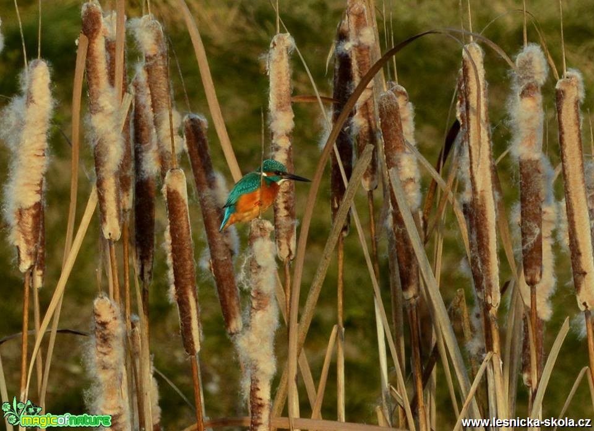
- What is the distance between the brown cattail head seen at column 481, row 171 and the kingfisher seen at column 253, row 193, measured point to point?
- 37 centimetres.
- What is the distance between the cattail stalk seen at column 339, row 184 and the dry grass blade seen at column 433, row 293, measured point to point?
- 25 centimetres.
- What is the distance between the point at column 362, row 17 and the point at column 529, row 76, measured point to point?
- 22 centimetres.
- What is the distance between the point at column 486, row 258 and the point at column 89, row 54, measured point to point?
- 50 centimetres.
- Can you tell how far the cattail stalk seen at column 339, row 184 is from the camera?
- 152 centimetres.
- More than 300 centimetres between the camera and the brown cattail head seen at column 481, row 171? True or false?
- False.
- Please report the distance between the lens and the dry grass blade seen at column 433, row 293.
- 133 centimetres.
